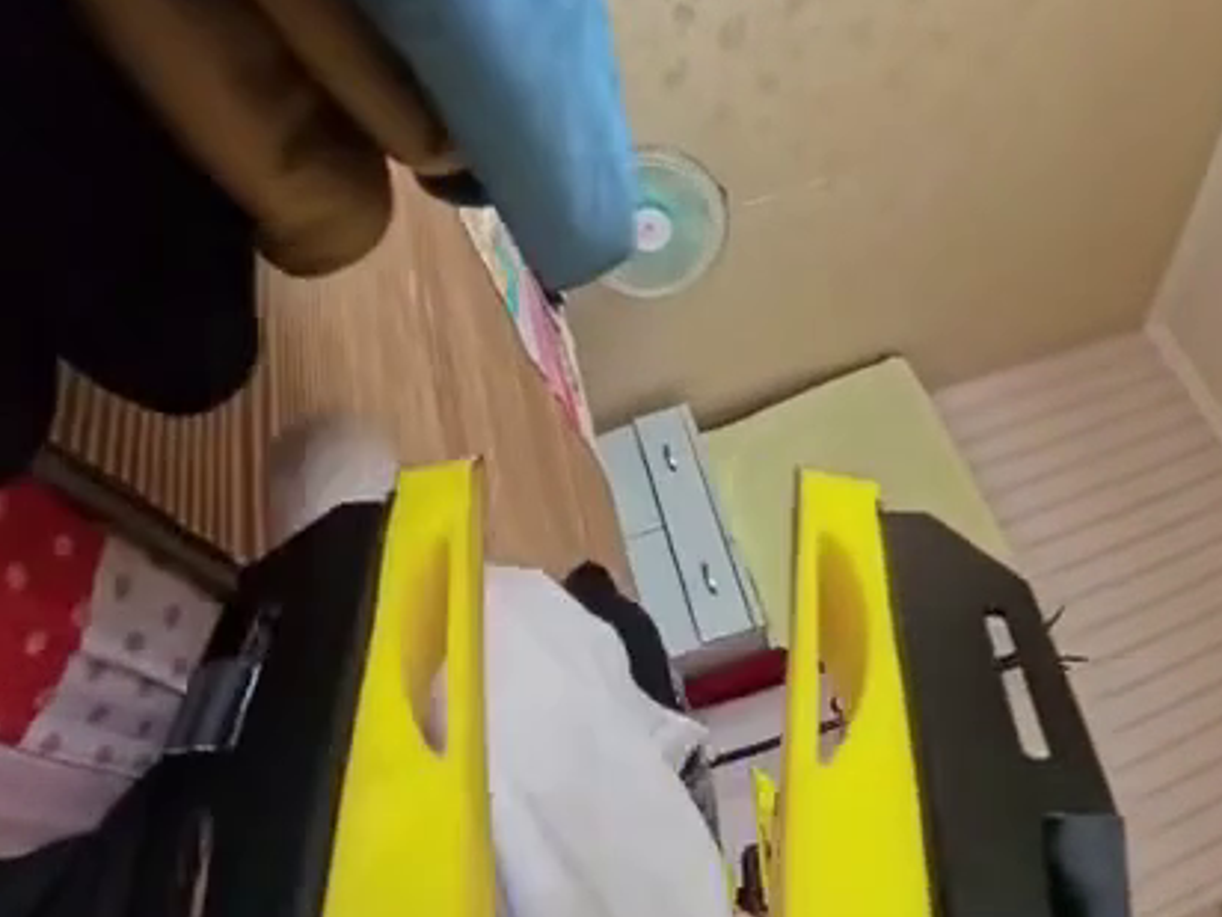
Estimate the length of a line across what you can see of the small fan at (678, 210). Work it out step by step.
Real span: about 53.8 cm
Edge pixels: (655, 299), (691, 161)
Apparent span = sqrt((691 - 655)^2 + (299 - 161)^2) = 143 px
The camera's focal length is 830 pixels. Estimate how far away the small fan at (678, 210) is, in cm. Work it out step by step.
Depth = focal length * real span / apparent span = 830 * 53.8 / 143 = 312.3 cm
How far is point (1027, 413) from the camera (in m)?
5.095
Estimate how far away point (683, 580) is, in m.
4.488
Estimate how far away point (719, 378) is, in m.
4.690
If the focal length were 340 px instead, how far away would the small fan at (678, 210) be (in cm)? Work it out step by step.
Depth = focal length * real span / apparent span = 340 * 53.8 / 143 = 127.9 cm
